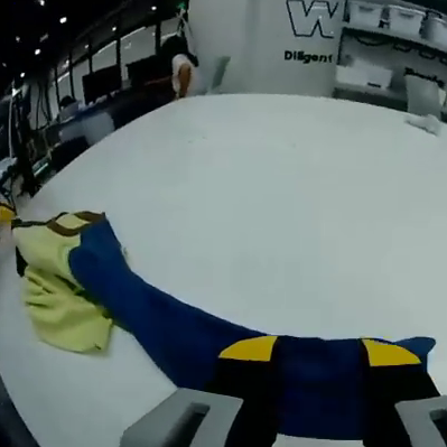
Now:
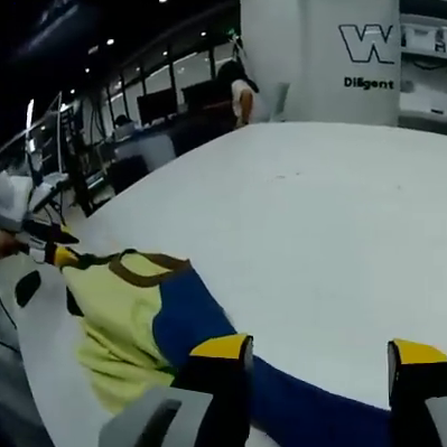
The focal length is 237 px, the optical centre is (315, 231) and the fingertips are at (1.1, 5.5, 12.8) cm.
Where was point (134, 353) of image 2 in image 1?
[60, 285]
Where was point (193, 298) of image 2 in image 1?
[103, 241]
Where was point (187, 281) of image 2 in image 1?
[101, 229]
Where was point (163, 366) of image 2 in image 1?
[78, 291]
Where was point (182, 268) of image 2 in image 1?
[98, 220]
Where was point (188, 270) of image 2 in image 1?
[103, 221]
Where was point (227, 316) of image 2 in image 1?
[125, 253]
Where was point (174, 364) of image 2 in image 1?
[85, 288]
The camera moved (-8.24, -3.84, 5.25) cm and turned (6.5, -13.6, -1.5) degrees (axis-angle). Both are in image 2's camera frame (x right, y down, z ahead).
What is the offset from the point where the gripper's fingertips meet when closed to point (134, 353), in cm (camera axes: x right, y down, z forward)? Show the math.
Match in image 1: (60, 285)
Lens distortion: too large to triangulate
Depth ≈ 13.9 cm
Right of the camera ≈ -15.5 cm
Down from the camera ≈ 10.5 cm
Offset = (right, down, depth) - fingertips = (-15.5, 10.5, 13.9) - (1.1, 5.5, 12.8) = (-16.6, 5.0, 1.1) cm
Between the fingers? no
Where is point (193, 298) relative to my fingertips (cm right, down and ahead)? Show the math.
Match in image 1: (103, 241)
Lens distortion: too large to triangulate
Depth ≈ 19.7 cm
Right of the camera ≈ -11.6 cm
Down from the camera ≈ 6.4 cm
Offset = (right, down, depth) - fingertips = (-11.6, 6.4, 19.7) - (1.1, 5.5, 12.8) = (-12.7, 0.9, 6.9) cm
Between the fingers? no
